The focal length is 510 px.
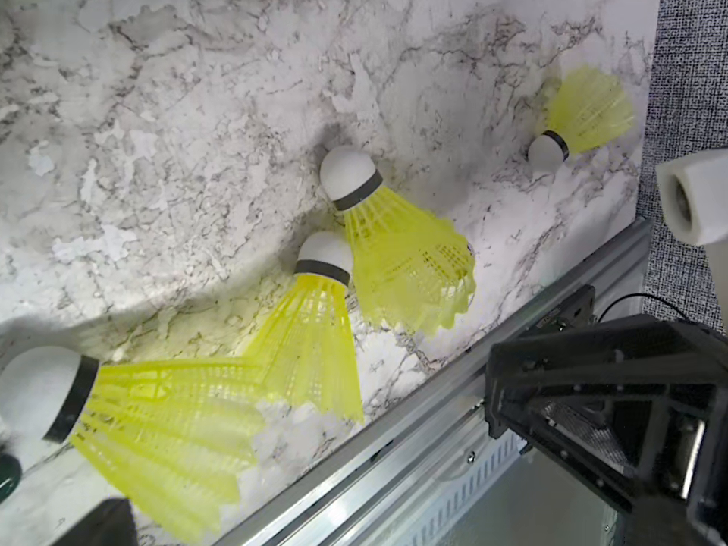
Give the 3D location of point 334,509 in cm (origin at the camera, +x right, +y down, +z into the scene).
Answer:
(-1.7, 12.9, 31.1)

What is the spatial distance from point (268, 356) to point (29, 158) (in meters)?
0.104

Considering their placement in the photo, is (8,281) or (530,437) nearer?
(8,281)

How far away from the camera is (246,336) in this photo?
236mm

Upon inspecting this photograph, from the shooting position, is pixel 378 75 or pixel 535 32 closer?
pixel 378 75

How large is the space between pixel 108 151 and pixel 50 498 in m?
0.119

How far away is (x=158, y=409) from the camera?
173mm

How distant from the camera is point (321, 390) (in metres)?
0.205

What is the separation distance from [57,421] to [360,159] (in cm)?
14.9

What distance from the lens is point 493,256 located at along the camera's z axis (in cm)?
38.4

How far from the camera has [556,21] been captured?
37.3 centimetres

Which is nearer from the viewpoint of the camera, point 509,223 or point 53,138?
point 53,138

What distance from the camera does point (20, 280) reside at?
0.543 feet

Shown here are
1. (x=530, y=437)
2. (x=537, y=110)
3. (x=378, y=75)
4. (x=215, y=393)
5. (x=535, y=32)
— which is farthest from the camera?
(x=537, y=110)

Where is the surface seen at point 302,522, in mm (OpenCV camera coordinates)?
(-34, 129, 294)

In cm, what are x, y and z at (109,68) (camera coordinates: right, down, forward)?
(-8.5, -6.5, 16.8)

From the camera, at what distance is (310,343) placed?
0.697 ft

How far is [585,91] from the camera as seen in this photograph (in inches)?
14.68

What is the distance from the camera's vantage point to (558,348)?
8.26 inches

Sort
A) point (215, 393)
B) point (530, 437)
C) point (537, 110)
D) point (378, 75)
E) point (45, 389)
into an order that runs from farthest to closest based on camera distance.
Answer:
point (537, 110) > point (378, 75) > point (530, 437) > point (215, 393) > point (45, 389)

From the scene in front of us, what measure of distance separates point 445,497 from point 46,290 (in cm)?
33.0

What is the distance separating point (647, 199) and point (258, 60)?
0.623 m

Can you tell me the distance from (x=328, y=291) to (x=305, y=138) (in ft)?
0.220
